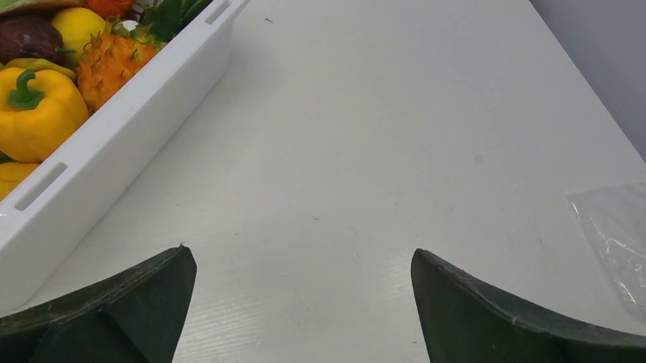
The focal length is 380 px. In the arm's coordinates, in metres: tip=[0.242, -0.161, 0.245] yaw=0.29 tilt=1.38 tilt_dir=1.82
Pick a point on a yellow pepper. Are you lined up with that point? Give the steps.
Yellow pepper: at (32, 109)
Spot straight below the gripper: (249, 344)
Offset right in the picture ≈ -0.197 m
Offset up in the picture ≈ 0.156 m
Picture right, in the arm's axes = (cos(yaw), sin(yaw)) = (cos(0.29), sin(0.29)) = (0.958, 0.286)
Picture up, in the arm's axes = (-sin(yaw), cos(yaw)) = (-0.286, 0.958)
Move = offset right * picture right + offset up * picture up = -0.197 * (0.958, 0.286) + 0.156 * (-0.286, 0.958) = (-0.233, 0.093) m
Goal = tip + move = (0.242, -0.161) + (-0.233, 0.093) = (0.009, -0.068) m
Distance to move = sqrt((-0.233)^2 + 0.093^2) = 0.251 m
Lined up (within 0.02 m)? 0.251 >= 0.02, so no
